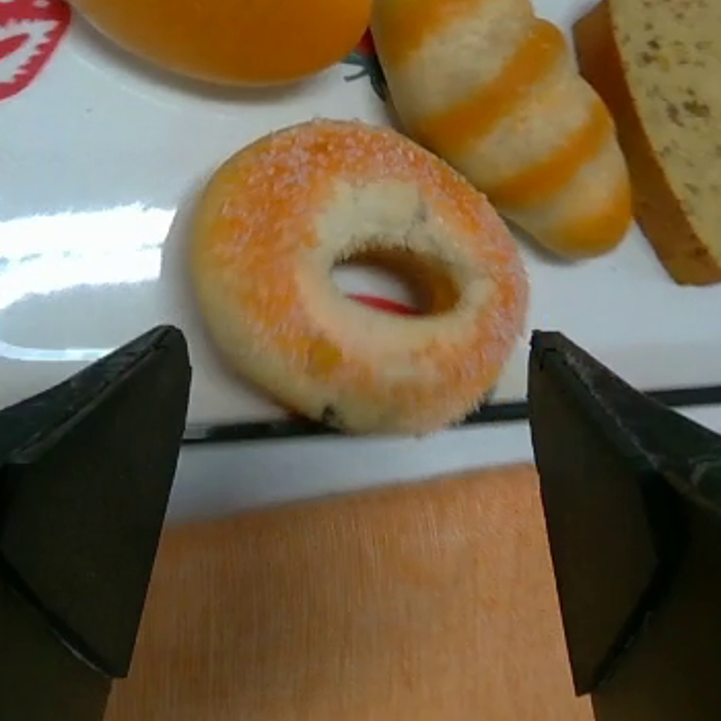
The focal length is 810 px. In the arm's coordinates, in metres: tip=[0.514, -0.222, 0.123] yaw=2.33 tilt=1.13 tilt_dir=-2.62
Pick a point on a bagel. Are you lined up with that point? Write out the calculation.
Bagel: pixel (320, 196)
Spot straight below the gripper: (263, 364)
Error right in the image ≈ 0.011 m
Error up in the image ≈ 0.042 m
Image right, in the arm's axes = (cos(yaw), sin(yaw)) = (cos(2.33), sin(2.33)) = (-0.688, 0.725)
Image up, in the arm's axes = (-sin(yaw), cos(yaw)) = (-0.725, -0.688)
Move = error right × image right + error up × image up = 0.011 × (-0.688, 0.725) + 0.042 × (-0.725, -0.688) = (-0.038, -0.021) m
Target = tip + move = (0.514, -0.222) + (-0.038, -0.021) = (0.476, -0.243) m
Distance to move = √((-0.038)² + (-0.021)²) = 0.043 m
Lined up (within 0.02 m)? 0.043 ≥ 0.02, so no
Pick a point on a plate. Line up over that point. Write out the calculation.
Plate: pixel (25, 167)
Spot straight below the gripper: (263, 364)
Error right in the image ≈ -0.058 m
Error up in the image ≈ 0.051 m
Image right, in the arm's axes = (cos(yaw), sin(yaw)) = (cos(2.33), sin(2.33)) = (-0.688, 0.725)
Image up, in the arm's axes = (-sin(yaw), cos(yaw)) = (-0.725, -0.688)
Move = error right × image right + error up × image up = -0.058 × (-0.688, 0.725) + 0.051 × (-0.725, -0.688) = (0.003, -0.077) m
Target = tip + move = (0.514, -0.222) + (0.003, -0.077) = (0.517, -0.299) m
Distance to move = √(0.003² + (-0.077)²) = 0.077 m
Lined up before moving (within 0.02 m)? 0.077 ≥ 0.02, so no
